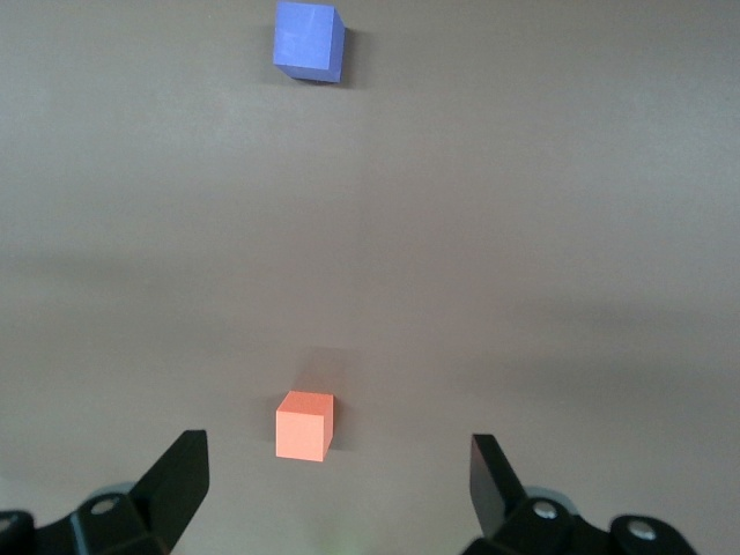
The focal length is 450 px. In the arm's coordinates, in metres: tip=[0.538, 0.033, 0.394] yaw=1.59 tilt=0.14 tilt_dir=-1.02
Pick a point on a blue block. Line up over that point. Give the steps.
Blue block: at (309, 29)
Where the gripper would land: (399, 268)
Error right in the image ≈ -0.086 m
Error up in the image ≈ 0.255 m
Image right, in the arm's axes = (cos(yaw), sin(yaw)) = (cos(1.59), sin(1.59)) = (-0.019, 1.000)
Image up, in the arm's axes = (-sin(yaw), cos(yaw)) = (-1.000, -0.019)
Move = error right · image right + error up · image up = -0.086 · (-0.019, 1.000) + 0.255 · (-1.000, -0.019) = (-0.253, -0.091) m
Target = tip + move = (0.538, 0.033) + (-0.253, -0.091) = (0.285, -0.058) m
Distance to move = √((-0.253)² + (-0.091)²) = 0.269 m
Lined up before moving (within 0.02 m)? 0.269 ≥ 0.02, so no
